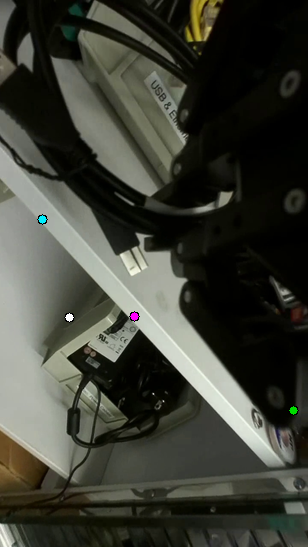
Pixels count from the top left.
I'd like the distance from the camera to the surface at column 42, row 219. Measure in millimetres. I'd say 226 millimetres.
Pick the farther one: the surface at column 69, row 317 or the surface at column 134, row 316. the surface at column 69, row 317
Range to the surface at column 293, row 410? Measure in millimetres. It's about 78 millimetres away.
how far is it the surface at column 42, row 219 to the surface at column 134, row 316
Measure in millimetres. Estimated: 102 millimetres.
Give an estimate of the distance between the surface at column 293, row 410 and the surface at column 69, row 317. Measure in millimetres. ~500 millimetres
